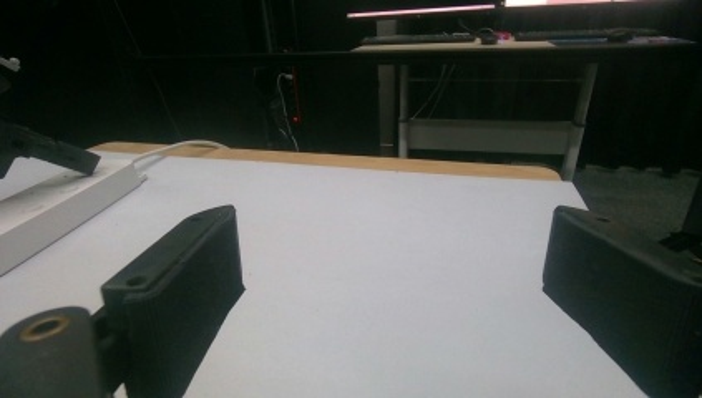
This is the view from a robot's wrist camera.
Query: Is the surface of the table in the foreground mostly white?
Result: Yes, it is.
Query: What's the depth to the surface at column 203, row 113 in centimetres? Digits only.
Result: 156.0
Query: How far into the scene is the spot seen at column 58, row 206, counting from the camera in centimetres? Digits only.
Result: 34.5
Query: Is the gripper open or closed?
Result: The gripper is open.
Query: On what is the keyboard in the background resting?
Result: The keyboard is resting on the desk in the background.
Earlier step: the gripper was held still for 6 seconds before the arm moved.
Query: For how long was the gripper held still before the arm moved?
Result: 6 seconds
